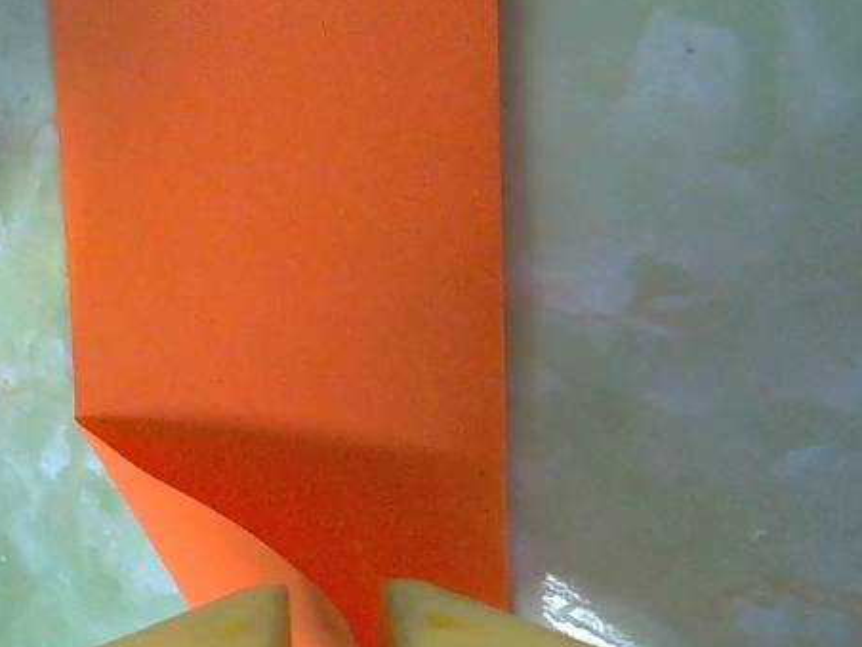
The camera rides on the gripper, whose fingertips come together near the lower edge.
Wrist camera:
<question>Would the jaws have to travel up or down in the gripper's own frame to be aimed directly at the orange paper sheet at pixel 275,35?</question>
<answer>Up</answer>
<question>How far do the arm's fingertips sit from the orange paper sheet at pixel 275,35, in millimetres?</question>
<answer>Around 90 millimeters</answer>
